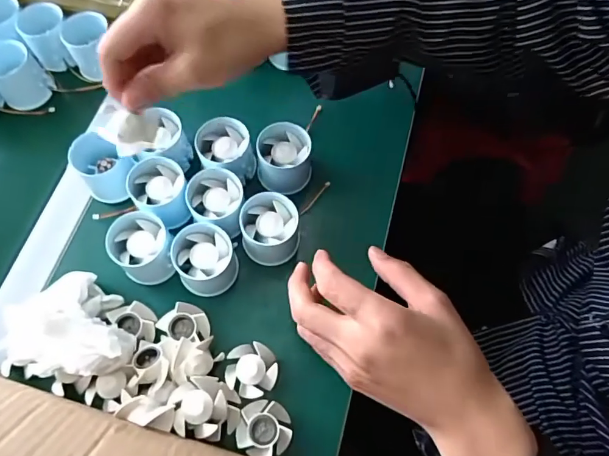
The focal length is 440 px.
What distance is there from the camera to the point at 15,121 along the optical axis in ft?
1.634

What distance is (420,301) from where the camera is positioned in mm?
309

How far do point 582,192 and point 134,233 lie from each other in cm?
80.9

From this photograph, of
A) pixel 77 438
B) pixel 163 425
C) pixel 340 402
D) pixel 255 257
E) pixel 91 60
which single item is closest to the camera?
pixel 77 438

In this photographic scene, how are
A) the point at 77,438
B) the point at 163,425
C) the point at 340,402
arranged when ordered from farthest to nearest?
the point at 340,402
the point at 163,425
the point at 77,438

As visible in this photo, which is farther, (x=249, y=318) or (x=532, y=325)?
(x=532, y=325)

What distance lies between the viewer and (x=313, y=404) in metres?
0.374

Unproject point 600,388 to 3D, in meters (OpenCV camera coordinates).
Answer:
(0.261, 0.142, 0.400)

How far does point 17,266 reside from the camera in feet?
1.364

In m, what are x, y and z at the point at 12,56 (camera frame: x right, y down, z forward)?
(-0.318, -0.186, 0.458)

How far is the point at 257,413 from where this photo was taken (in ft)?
1.166

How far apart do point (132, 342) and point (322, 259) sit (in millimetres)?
176

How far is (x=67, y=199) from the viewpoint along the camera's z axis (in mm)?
444

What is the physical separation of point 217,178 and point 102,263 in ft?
0.442

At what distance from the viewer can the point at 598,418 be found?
0.372 meters

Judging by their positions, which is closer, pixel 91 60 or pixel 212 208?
pixel 212 208

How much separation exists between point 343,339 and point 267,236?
0.410 ft

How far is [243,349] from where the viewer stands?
0.373 m

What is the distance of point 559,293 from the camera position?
0.529 m

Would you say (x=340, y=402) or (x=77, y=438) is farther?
(x=340, y=402)

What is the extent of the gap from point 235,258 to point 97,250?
5.21 inches

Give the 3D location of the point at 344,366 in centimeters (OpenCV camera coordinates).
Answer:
(2.7, 9.7, 30.8)

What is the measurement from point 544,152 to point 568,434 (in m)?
0.597
